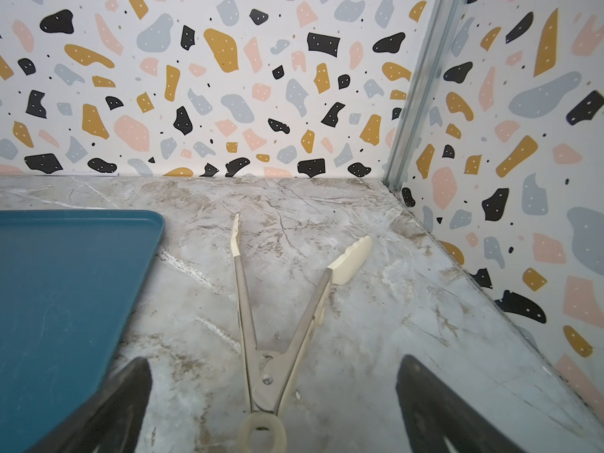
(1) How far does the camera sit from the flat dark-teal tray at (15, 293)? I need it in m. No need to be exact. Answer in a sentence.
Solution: That's 0.21 m.
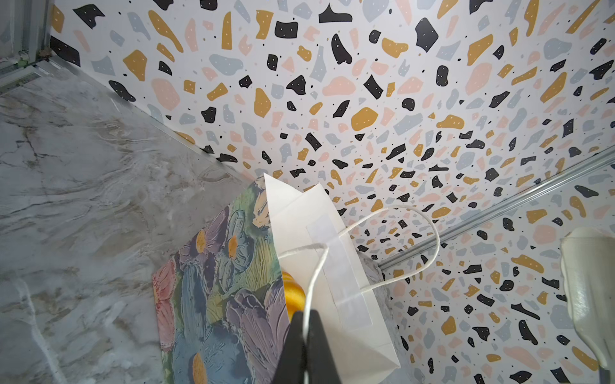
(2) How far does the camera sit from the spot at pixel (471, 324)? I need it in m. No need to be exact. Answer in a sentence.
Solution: That's 0.70 m.
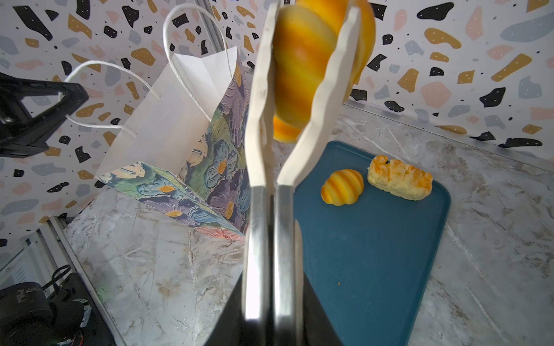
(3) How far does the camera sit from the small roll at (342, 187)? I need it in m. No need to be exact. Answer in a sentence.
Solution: That's 0.38 m.
